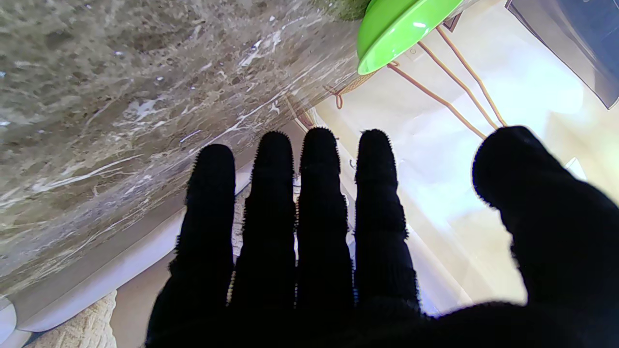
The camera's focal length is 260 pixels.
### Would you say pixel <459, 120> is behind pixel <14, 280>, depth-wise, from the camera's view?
yes

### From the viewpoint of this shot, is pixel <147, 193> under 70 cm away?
yes

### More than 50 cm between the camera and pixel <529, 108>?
yes

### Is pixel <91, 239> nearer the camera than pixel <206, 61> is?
no

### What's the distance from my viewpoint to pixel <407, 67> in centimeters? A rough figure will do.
66 cm

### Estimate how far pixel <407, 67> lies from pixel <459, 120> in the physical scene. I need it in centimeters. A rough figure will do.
18 cm

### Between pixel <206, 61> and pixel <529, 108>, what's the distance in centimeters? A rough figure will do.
79 cm

